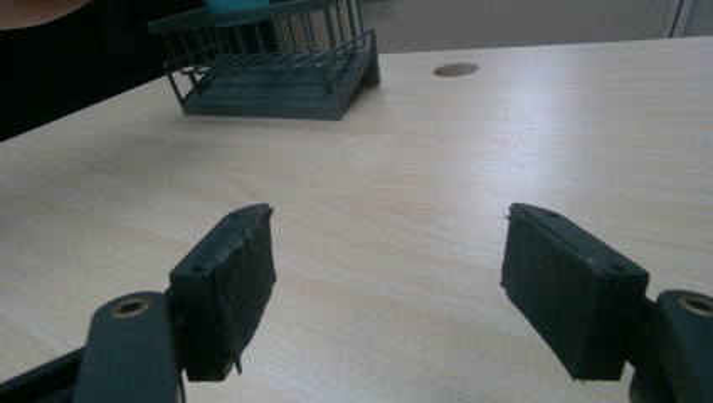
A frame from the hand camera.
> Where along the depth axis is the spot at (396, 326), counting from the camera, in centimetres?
15.4 cm.
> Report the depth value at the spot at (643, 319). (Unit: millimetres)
65 mm.
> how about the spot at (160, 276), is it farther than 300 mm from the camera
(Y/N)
N.
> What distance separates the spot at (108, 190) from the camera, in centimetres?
30.7 cm.
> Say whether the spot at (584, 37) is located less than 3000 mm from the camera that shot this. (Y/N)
Y.
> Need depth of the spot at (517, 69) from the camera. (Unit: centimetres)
37.3 cm.
